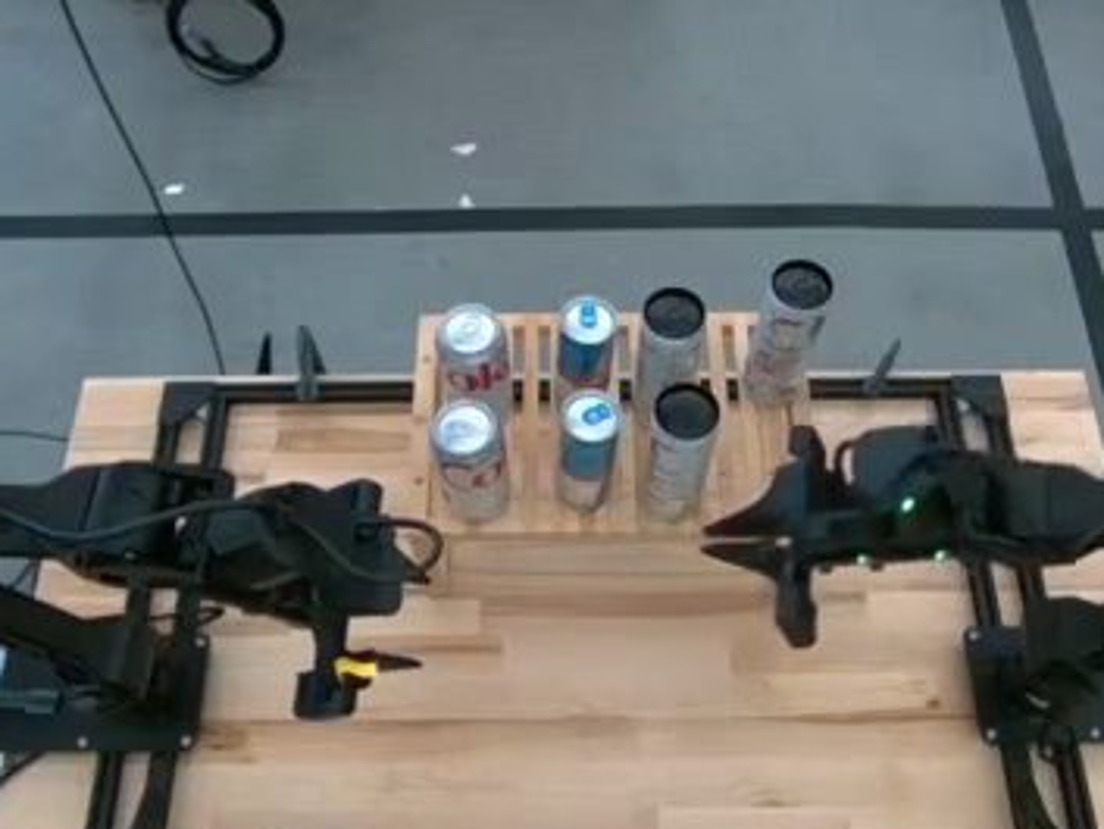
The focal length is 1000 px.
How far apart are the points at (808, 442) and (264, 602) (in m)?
0.445
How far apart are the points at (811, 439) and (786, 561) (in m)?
0.106
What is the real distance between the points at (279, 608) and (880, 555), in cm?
45.0
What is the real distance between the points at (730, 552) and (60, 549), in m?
0.495
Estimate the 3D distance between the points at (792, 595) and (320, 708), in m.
0.358
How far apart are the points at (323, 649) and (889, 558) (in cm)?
43.5
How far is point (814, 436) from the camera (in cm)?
82.5
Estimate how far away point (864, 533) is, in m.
0.759
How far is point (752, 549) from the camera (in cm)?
81.5
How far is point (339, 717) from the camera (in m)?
0.708
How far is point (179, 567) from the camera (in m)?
0.627
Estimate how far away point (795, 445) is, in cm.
82.1
